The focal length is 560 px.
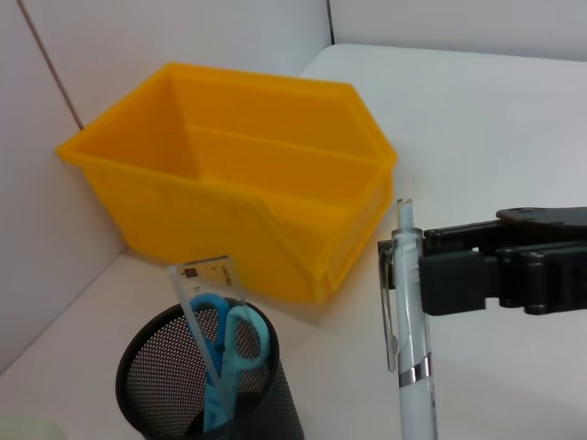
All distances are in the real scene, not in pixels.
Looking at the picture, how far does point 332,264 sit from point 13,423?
0.250m

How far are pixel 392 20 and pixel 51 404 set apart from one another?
56.3 cm

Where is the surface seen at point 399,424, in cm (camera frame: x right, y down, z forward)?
(6.9, 12.5, 34.6)

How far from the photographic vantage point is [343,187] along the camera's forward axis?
473mm

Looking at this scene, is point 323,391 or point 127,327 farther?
point 127,327

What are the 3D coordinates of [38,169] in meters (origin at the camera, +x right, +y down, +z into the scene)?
(-0.182, -0.039, 0.413)

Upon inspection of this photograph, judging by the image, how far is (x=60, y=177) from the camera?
0.431m

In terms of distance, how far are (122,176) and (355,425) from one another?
9.13 inches

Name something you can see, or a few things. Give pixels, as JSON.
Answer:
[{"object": "white clip pen", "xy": [404, 340]}]

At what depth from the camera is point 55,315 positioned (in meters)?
0.458

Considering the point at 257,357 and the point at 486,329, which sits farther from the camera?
the point at 486,329

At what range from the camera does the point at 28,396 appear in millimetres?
410

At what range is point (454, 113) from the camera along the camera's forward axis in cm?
57.5

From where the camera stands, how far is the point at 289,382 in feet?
1.250

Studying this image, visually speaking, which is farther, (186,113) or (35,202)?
(186,113)

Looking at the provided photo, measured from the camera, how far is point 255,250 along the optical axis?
1.266 ft

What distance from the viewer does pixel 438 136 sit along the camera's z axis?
0.552 metres

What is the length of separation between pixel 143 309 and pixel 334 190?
0.187 m
